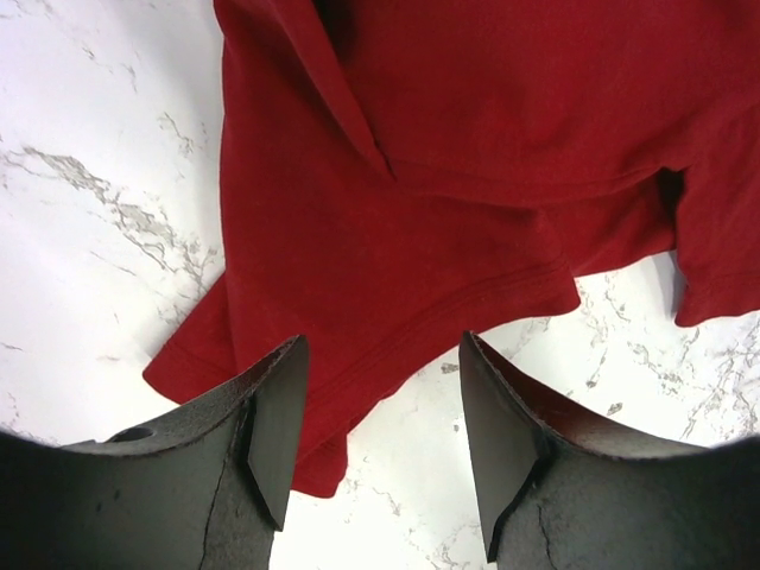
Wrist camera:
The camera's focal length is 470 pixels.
Question: Which way, right or left, should you tell someone standing in front of the camera and facing it to turn so the marble near (x=112, y=103) is straight ahead?
[A] left [B] right
Answer: B

Question: If I add a logo on one half, which half makes it overlap the marble near (x=112, y=103), right or left?
[A] left [B] right
Answer: A

